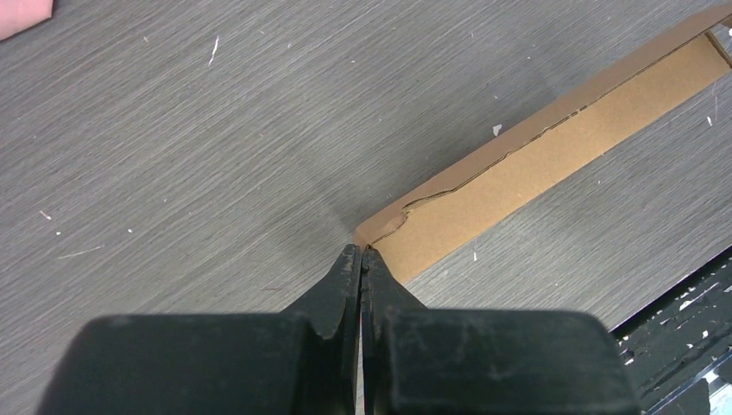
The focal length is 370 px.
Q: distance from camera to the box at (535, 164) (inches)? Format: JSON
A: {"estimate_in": 6.7}
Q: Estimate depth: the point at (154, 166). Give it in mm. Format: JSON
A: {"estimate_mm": 297}
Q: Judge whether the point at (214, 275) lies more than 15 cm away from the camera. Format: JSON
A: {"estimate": true}
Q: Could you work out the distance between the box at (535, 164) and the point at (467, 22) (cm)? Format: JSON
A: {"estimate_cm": 19.7}
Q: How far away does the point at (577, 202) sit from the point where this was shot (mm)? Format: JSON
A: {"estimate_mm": 309}
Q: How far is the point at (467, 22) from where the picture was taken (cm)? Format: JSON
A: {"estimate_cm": 31.1}
